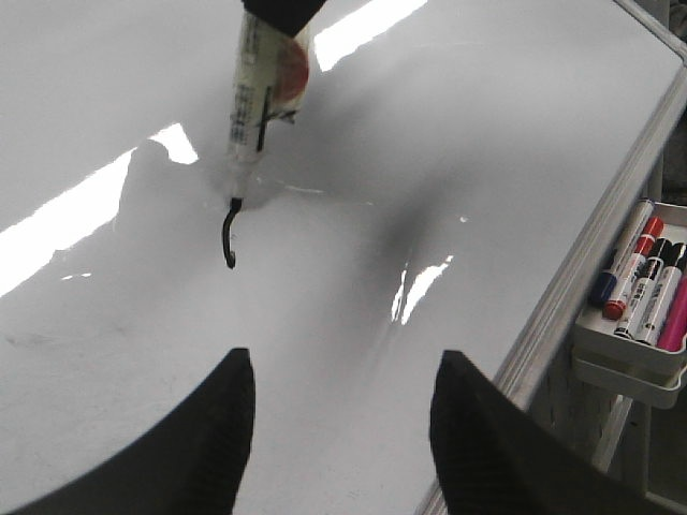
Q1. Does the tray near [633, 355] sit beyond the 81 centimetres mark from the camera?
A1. No.

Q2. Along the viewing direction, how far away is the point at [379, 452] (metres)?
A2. Estimated at 0.212 metres.

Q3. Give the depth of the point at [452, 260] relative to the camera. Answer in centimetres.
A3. Somewhere near 27.1 centimetres.

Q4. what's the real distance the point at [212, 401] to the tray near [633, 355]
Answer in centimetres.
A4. ~43.3 centimetres

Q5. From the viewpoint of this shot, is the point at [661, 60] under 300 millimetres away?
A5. No.

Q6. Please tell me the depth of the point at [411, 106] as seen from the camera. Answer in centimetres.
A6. Estimated at 31.2 centimetres.

